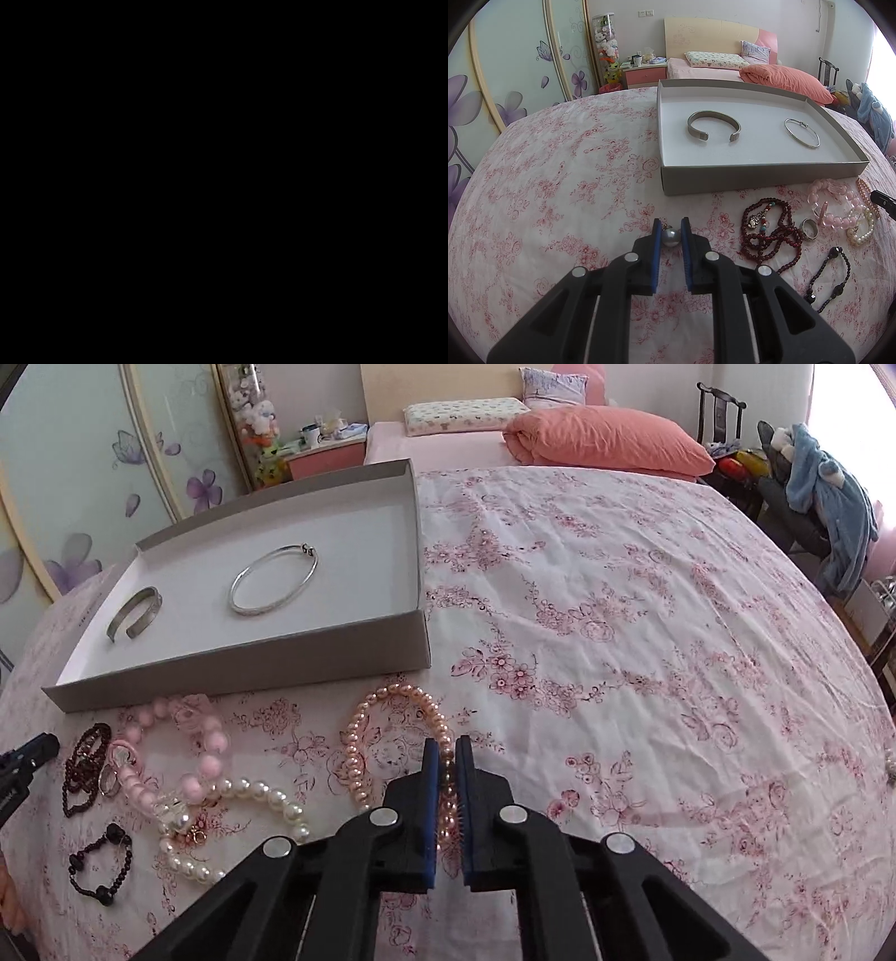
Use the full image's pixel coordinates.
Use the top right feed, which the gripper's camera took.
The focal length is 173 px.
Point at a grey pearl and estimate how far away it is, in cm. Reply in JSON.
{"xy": [671, 238], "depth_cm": 11.4}
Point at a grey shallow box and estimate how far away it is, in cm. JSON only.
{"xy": [762, 179], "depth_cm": 13.5}
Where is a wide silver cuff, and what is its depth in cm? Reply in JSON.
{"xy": [714, 125], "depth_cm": 21.0}
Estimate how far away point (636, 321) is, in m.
0.083
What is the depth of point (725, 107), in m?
0.244
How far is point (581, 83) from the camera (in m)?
1.352
